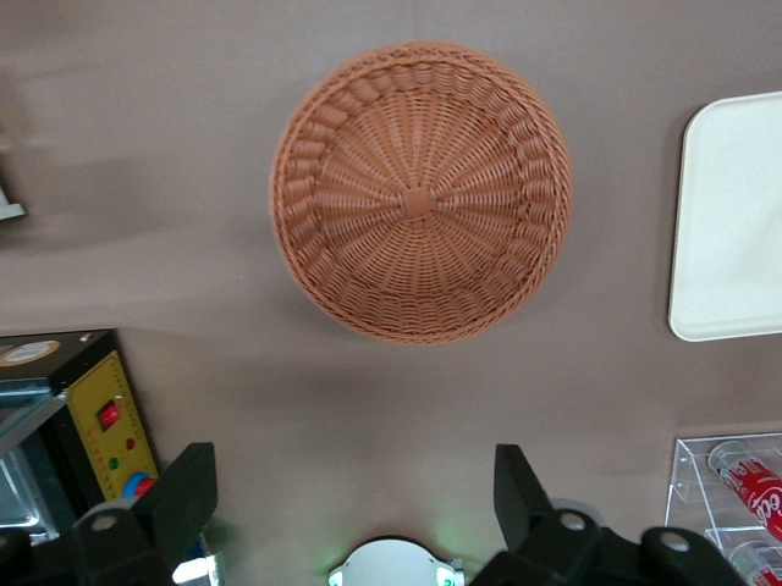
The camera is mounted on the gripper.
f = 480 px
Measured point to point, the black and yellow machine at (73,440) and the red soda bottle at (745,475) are 75.8 cm apart.
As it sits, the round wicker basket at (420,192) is 5.8 cm tall.
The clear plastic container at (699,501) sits 64.6 cm from the camera.
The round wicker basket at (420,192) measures 28.5 cm across.
